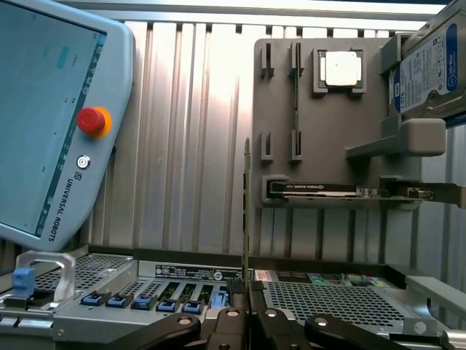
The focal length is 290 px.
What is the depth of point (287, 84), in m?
0.37
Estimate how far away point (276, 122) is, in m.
0.36
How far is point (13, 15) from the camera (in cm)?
35.3
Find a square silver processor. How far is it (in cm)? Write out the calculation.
Pixel: (340, 65)
Edge pixels: (320, 68), (361, 68)
Apparent size = 361 - 320 = 41 px
True size ≈ 5.0 cm
Distance = focal length · true size / apparent size = 290 · 5.0 / 41 = 35.4 cm
